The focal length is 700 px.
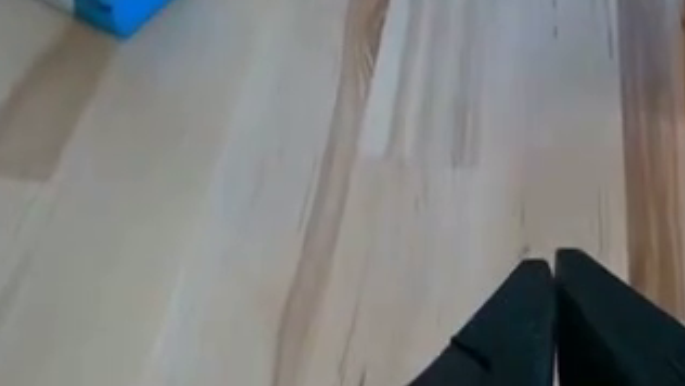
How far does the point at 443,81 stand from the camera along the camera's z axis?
24.7 centimetres

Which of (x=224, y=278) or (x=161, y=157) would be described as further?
(x=161, y=157)

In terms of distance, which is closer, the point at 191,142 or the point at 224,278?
the point at 224,278

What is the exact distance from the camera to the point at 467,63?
250mm

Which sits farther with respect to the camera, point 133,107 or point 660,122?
point 133,107

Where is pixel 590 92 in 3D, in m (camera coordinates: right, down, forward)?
(0.087, -0.036, 0.236)

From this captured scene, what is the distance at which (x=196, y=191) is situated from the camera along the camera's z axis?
0.235 metres

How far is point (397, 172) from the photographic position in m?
0.229

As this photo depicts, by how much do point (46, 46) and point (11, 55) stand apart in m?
0.012

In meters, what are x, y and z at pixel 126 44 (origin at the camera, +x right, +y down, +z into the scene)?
(-0.076, -0.054, 0.273)

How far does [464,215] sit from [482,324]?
142mm

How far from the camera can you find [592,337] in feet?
0.246

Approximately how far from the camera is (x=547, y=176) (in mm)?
221

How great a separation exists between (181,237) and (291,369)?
56mm

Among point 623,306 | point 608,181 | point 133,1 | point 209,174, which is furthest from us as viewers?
point 133,1

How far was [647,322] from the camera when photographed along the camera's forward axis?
0.245ft

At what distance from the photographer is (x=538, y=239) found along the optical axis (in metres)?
0.210

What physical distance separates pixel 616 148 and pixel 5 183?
0.196 meters

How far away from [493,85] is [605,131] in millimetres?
43

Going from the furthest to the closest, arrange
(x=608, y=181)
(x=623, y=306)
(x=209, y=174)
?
1. (x=209, y=174)
2. (x=608, y=181)
3. (x=623, y=306)

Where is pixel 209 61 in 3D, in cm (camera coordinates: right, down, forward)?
(-4.6, -4.7, 26.4)

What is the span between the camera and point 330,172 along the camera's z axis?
233 mm
